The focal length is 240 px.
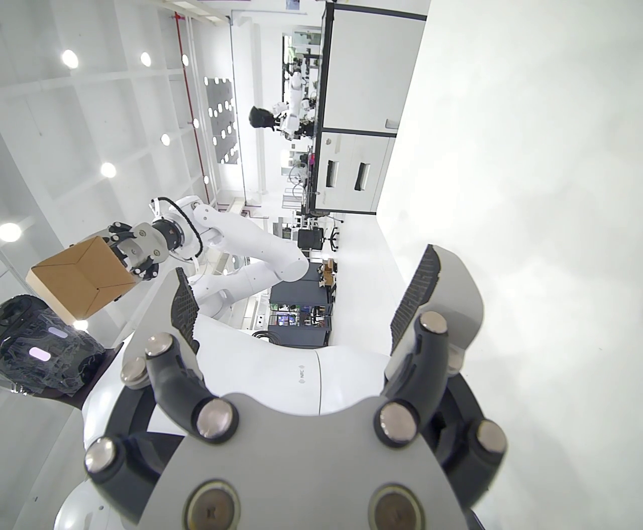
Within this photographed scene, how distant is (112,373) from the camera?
43.6cm

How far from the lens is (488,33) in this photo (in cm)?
32.5

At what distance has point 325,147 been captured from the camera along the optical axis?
0.948 m

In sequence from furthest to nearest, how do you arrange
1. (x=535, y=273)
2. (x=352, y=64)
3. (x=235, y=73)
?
(x=235, y=73)
(x=352, y=64)
(x=535, y=273)

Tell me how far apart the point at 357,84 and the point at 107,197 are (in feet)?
15.950

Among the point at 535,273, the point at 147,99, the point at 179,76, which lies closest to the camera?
the point at 535,273

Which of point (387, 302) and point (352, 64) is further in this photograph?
point (387, 302)

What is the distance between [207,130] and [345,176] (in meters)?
6.292

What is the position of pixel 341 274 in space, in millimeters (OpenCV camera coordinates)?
(614, 298, 4308)

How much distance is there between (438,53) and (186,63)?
6804 mm

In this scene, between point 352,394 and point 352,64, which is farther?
point 352,64

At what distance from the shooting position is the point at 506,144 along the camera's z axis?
0.300 meters

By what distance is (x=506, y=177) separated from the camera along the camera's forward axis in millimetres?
299

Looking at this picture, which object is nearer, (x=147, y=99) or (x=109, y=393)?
(x=109, y=393)

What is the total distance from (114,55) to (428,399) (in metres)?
5.750

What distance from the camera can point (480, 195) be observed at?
347 millimetres

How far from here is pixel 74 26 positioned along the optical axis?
2.961m

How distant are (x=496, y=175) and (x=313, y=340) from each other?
16.293 feet

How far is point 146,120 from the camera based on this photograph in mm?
4503

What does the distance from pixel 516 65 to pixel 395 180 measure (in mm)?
405

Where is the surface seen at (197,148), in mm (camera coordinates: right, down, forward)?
(-2725, -2759, 6040)

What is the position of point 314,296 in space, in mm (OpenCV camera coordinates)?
(144, 790, 5014)

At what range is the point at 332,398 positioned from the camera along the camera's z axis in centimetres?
46.3
